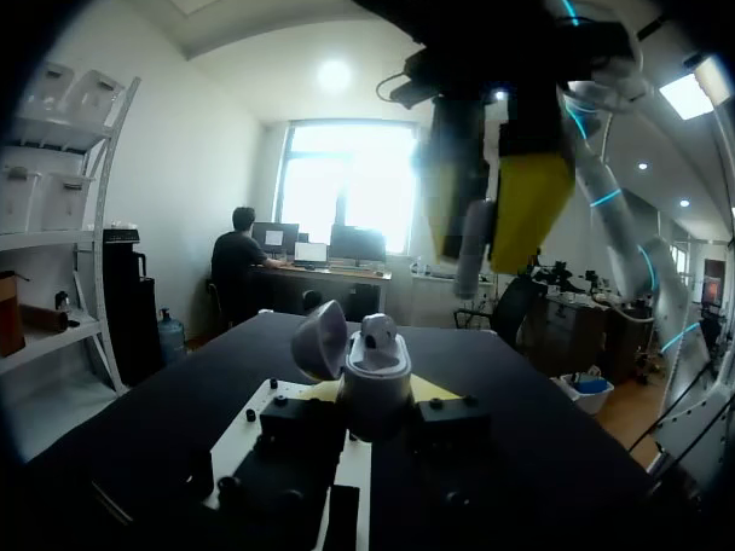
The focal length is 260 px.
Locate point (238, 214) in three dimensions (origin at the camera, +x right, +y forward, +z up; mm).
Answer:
(-1045, 1837, 497)

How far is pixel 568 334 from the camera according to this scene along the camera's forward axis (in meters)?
1.218

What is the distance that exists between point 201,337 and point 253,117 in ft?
7.906

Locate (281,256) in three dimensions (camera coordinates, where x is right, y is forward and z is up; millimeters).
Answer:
(-923, 2609, 202)

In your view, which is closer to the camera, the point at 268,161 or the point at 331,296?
the point at 331,296

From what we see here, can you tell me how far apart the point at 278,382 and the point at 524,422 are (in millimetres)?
349

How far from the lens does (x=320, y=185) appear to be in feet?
8.802

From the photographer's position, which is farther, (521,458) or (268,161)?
(268,161)

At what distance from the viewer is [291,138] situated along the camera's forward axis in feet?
8.699

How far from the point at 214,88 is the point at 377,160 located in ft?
6.254

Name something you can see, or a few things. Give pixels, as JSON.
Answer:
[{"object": "open earbud case", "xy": [375, 365]}]

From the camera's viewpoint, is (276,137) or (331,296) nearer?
(331,296)

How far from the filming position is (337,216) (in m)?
2.684

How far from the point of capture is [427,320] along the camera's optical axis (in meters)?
2.524

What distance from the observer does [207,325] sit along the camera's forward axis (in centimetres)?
209.2

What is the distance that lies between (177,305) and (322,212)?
5.809 ft

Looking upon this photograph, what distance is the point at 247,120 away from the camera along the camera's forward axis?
7.208ft

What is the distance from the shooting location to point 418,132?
2492 millimetres
